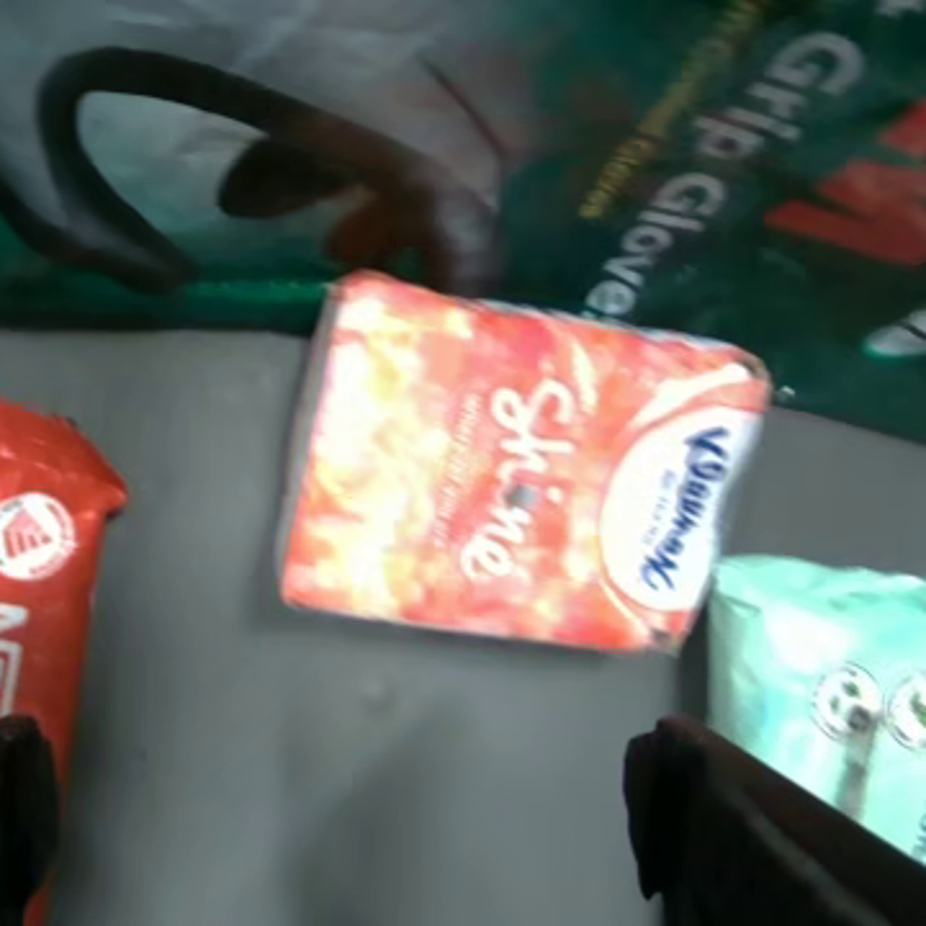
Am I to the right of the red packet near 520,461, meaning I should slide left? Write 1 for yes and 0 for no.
0
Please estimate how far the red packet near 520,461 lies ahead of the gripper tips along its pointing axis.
I'd say 0.048 meters.
